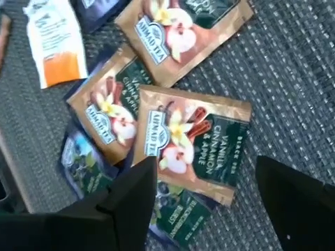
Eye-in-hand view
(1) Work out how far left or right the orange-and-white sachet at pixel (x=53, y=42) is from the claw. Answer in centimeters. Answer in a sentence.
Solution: With respect to the gripper tips, the lateral displacement of the orange-and-white sachet at pixel (x=53, y=42) is 13.5 centimeters left.
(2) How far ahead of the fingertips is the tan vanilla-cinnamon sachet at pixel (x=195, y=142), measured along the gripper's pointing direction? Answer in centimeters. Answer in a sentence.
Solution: Along the gripper's pointing direction, the tan vanilla-cinnamon sachet at pixel (x=195, y=142) lies ahead of the fingertips by 4.2 centimeters.
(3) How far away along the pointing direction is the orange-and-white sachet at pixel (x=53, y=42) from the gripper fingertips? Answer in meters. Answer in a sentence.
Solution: The fingertips would come level with the orange-and-white sachet at pixel (x=53, y=42) after a forward move of 0.123 meters.
